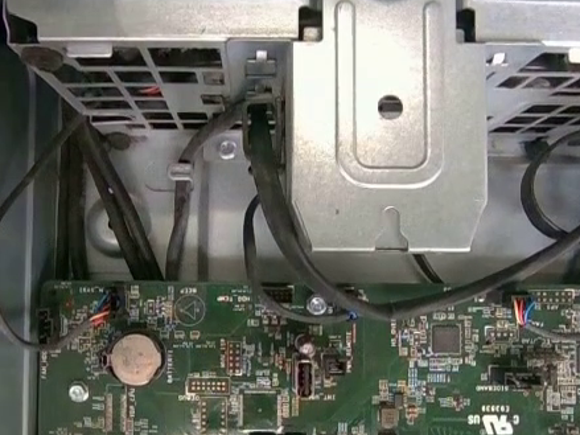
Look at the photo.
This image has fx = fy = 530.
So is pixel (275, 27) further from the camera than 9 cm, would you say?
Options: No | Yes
Yes
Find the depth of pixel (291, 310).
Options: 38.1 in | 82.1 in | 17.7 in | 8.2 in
8.2 in
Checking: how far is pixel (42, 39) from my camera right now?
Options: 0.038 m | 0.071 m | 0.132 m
0.132 m
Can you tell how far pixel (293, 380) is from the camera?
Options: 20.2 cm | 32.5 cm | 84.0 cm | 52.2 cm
20.2 cm
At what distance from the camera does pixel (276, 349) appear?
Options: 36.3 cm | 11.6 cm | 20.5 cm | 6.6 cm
20.5 cm
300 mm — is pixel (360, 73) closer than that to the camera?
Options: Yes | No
Yes
